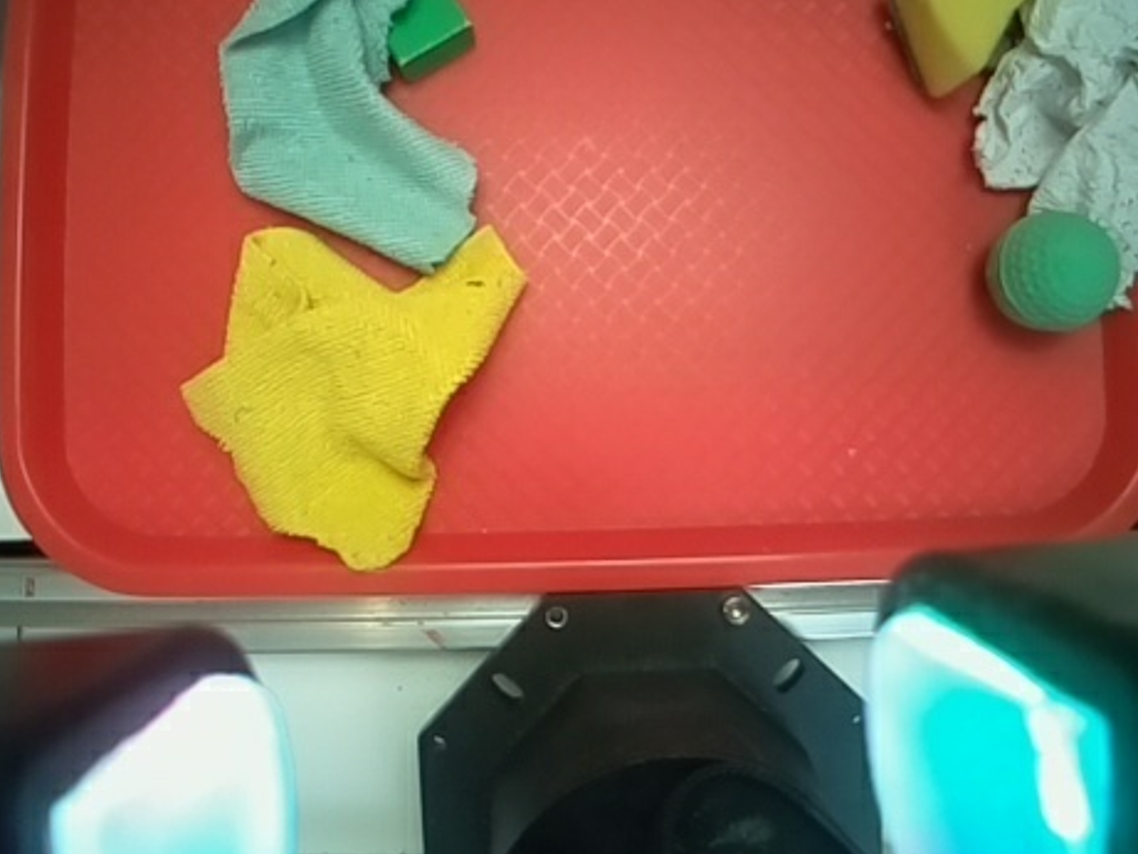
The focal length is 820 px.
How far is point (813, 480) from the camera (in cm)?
29.4
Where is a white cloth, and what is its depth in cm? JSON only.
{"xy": [1099, 102], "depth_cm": 27.4}
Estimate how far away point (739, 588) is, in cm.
28.0
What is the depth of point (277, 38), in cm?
27.8
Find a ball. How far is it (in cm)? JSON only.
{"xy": [1050, 267], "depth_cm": 26.3}
